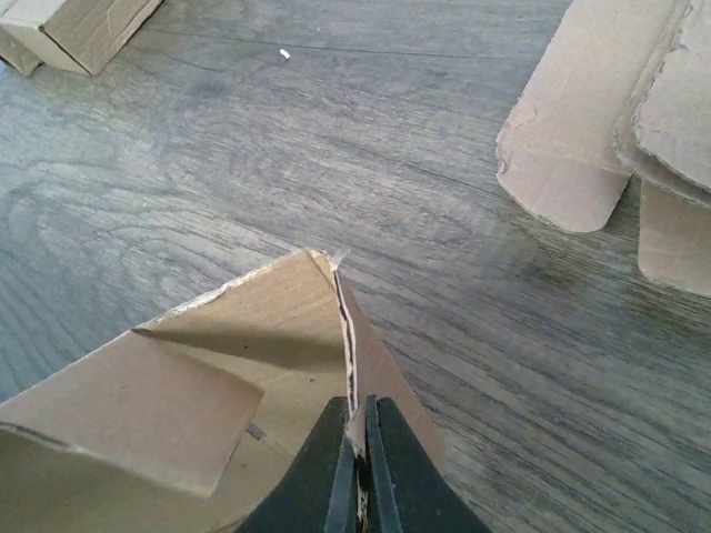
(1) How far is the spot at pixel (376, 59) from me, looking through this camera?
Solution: roughly 26.9 centimeters
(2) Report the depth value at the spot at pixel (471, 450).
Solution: roughly 15.5 centimeters
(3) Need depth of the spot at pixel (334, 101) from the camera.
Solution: roughly 26.5 centimeters
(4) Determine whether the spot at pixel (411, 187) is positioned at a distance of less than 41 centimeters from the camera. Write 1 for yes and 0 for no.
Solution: 1
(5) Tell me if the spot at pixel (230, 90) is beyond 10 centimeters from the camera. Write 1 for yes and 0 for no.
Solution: 1
